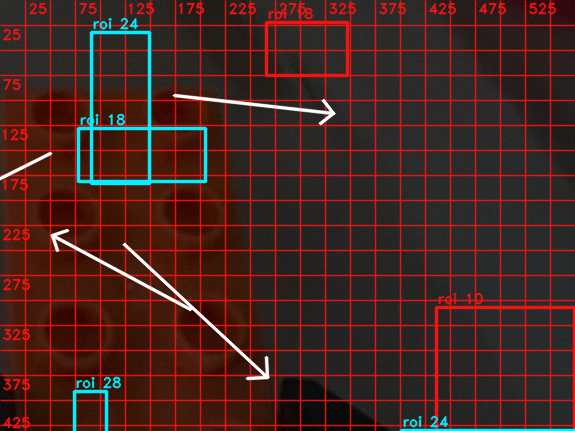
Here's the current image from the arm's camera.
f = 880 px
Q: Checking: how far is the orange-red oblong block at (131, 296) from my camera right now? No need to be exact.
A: From the viewpoint of this photo, the orange-red oblong block at (131, 296) is 106 millimetres away.
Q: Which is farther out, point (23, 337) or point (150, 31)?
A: Of point (23, 337) and point (150, 31), the more remote from the camera is point (150, 31).
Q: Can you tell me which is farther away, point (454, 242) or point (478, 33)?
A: Checking point (454, 242) against point (478, 33), the farther from the camera turns out to be point (478, 33).
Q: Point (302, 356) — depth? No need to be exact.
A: The depth of point (302, 356) is 146 millimetres.
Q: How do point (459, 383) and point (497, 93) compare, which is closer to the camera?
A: Between point (497, 93) and point (459, 383), the nearer to the camera turns out to be point (459, 383).
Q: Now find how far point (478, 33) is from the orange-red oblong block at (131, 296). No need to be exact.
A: A string stretched from the orange-red oblong block at (131, 296) to point (478, 33) would measure 122 millimetres.
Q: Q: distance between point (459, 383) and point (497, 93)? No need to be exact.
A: The direct distance between point (459, 383) and point (497, 93) works out to 68 millimetres.
